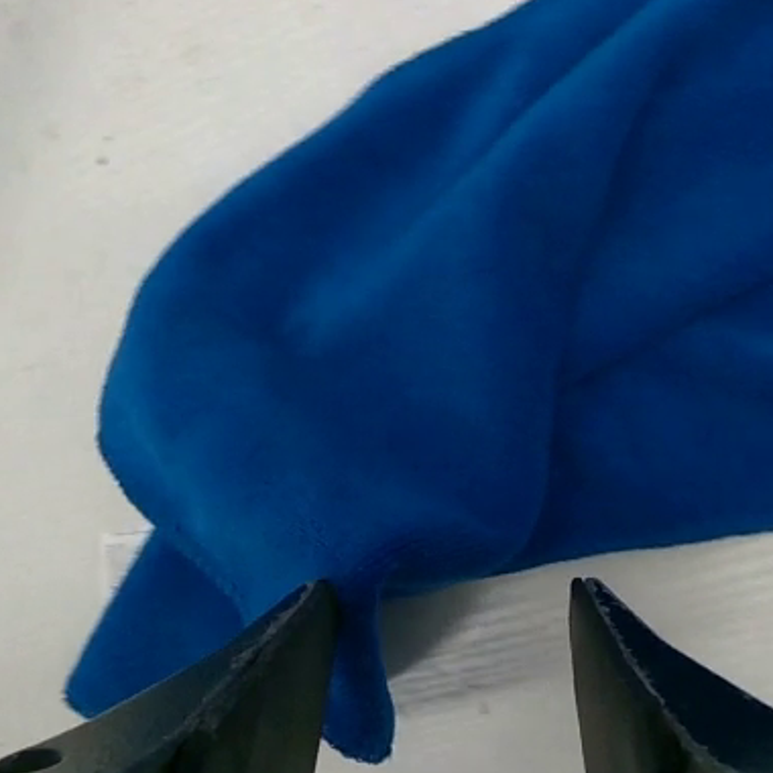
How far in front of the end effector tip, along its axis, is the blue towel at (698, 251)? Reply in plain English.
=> To be level with the blue towel at (698, 251), the gripper must still advance 8.2 centimetres.
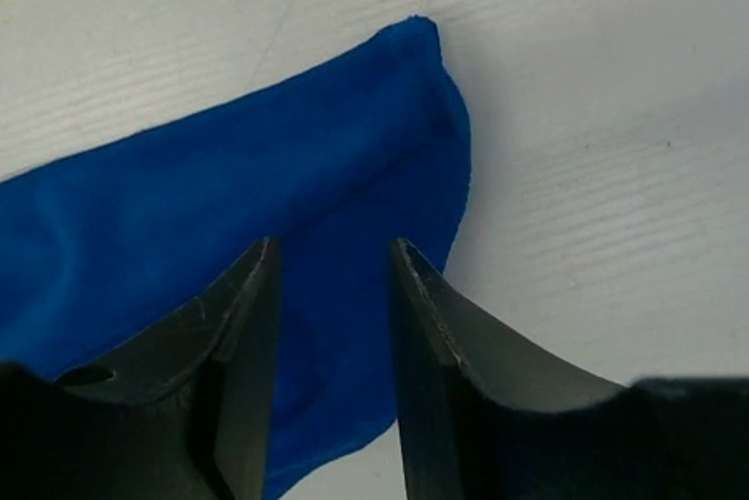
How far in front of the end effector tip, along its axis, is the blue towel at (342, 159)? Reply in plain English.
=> To be level with the blue towel at (342, 159), the gripper must still advance 6.8 centimetres.
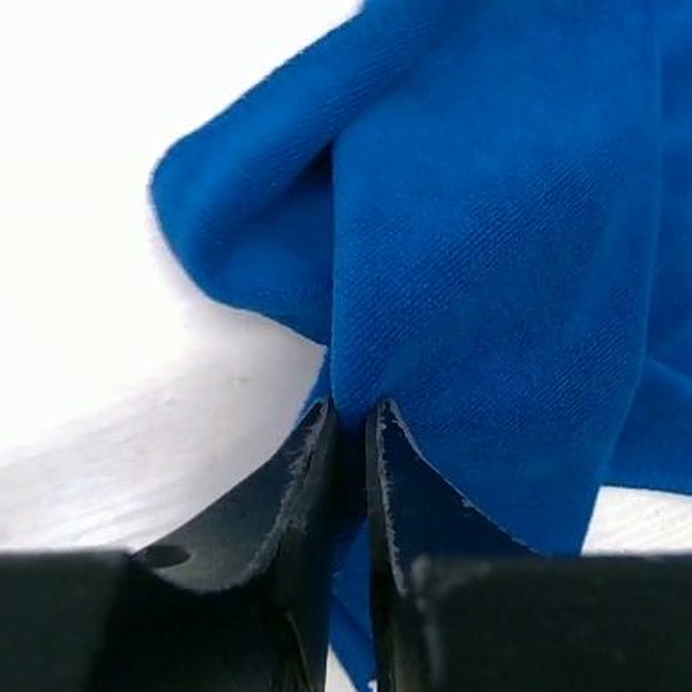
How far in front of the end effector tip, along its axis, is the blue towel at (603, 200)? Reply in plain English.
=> To be level with the blue towel at (603, 200), the gripper must still advance 6.2 centimetres.
